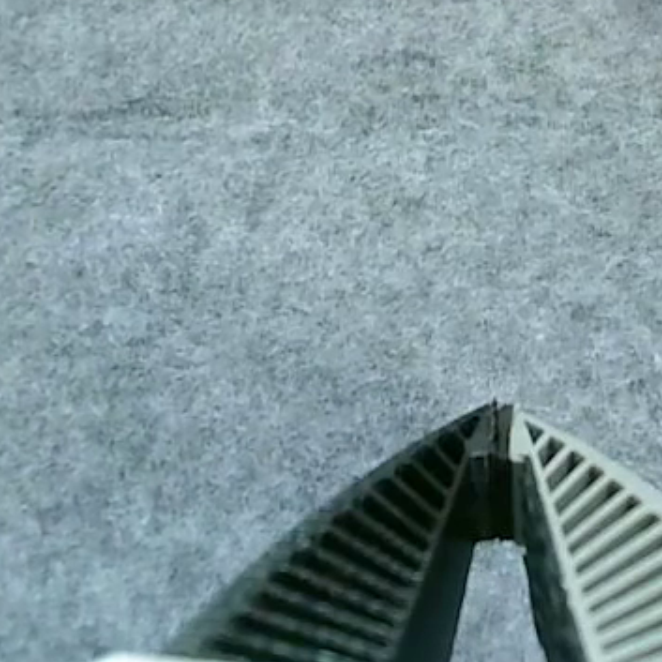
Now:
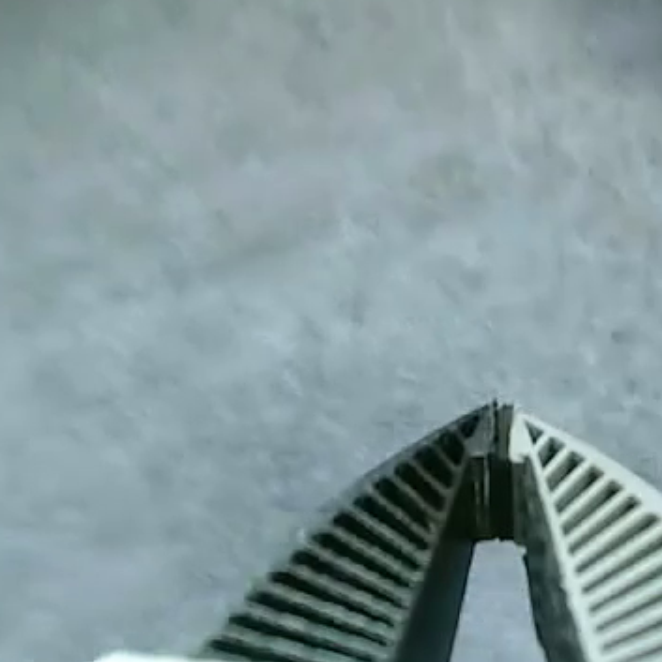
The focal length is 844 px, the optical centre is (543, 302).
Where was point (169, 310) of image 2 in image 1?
[12, 158]
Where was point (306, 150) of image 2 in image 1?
[234, 1]
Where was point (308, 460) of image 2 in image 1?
[150, 386]
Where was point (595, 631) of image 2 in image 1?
on the gripper
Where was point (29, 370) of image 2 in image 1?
out of view
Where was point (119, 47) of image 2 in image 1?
out of view
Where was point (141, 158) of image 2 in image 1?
out of view
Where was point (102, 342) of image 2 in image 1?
out of view
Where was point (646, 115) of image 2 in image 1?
out of view
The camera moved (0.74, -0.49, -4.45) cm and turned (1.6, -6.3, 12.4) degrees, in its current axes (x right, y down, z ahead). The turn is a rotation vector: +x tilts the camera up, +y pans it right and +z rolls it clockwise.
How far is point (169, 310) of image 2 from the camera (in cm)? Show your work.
Same point in image 1: (12, 158)
Lens distortion: small
With the camera's turn undone = (12, 158) rotated by (-1.6, 6.3, -12.4) degrees = (120, 290)
Shift in x = 120 - 169 = -49 px
Pixels from centre = 120 - 543 = -423 px
Depth = (focal length × move right - pixels from centre × move ahead) / shift = (844 × 0.74 - (-423) × (-4.45)) / (-49) = (624.56 - 1882.35) / (-49) = -1257.79 / (-49) = 25.7 cm
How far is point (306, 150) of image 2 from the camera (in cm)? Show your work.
Same point in image 1: (234, 1)
Lens distortion: small
With the camera's turn undone = (234, 1) rotated by (-1.6, 6.3, -12.4) degrees = (285, 98)
Shift in y = 98 - 150 = -52 px
Pixels from centre = 98 - 302 = -204 px
Depth = (focal length × move down - pixels from centre × move ahead) / shift = (844 × (-0.49) - (-204) × (-4.45)) / (-52) = (-413.56 - 907.8) / (-52) = -1321.36 / (-52) = 25.4 cm
